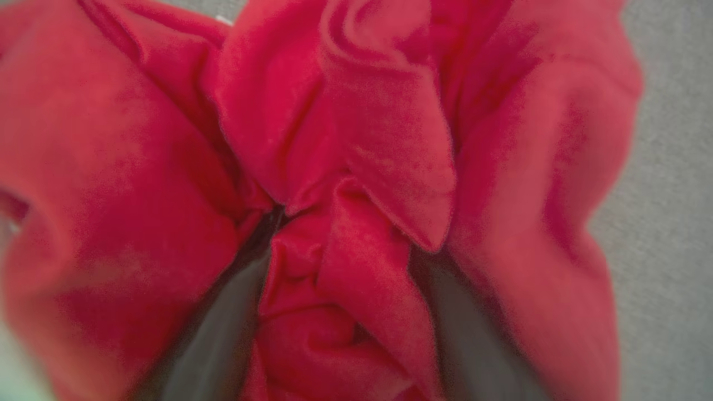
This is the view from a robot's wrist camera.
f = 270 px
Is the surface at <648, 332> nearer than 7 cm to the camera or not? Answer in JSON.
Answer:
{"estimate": false}
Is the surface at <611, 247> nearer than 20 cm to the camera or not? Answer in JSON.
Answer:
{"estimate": true}
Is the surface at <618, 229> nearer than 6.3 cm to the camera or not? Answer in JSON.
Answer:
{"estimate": false}
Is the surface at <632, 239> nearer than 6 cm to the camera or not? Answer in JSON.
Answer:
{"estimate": false}
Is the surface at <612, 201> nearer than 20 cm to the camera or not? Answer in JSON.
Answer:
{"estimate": true}
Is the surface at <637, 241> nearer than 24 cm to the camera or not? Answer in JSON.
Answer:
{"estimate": true}
